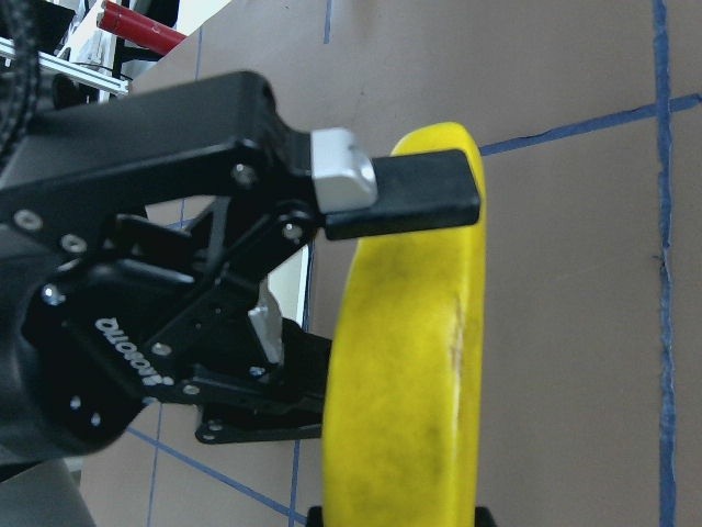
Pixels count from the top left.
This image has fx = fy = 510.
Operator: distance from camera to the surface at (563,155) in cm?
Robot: 41.8
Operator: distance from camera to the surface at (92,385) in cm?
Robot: 18.2
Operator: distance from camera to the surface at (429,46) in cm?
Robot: 54.4
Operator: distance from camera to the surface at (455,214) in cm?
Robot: 15.0
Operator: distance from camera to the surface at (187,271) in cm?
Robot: 16.3
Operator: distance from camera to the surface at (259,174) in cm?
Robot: 13.2
